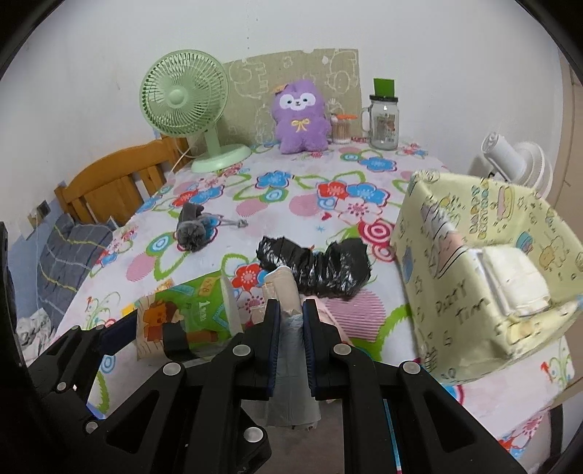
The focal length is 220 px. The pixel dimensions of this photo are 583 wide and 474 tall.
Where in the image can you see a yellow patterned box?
[484, 269]

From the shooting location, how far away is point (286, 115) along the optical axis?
0.483 metres

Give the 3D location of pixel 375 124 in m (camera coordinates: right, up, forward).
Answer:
(0.209, 0.303, 0.455)

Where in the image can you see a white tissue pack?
(517,281)

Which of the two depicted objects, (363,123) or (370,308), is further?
(363,123)

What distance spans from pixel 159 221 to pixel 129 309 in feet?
0.730

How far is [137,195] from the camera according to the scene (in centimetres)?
76.3

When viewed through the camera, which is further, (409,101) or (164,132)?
(409,101)

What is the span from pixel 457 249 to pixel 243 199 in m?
0.332

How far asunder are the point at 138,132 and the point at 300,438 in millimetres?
919

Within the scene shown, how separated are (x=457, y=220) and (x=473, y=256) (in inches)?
4.79

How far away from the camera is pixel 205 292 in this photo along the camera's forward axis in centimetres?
13.9

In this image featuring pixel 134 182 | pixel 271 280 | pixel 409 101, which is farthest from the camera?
pixel 134 182

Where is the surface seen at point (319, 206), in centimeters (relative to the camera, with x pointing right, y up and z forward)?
(4.4, 6.3, 32.1)

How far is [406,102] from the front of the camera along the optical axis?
1.643 feet

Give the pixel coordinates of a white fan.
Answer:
[514, 156]

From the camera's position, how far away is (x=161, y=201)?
0.439m

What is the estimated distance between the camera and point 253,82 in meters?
0.510

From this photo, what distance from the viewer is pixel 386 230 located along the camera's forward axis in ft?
0.867

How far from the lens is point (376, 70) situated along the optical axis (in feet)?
1.479
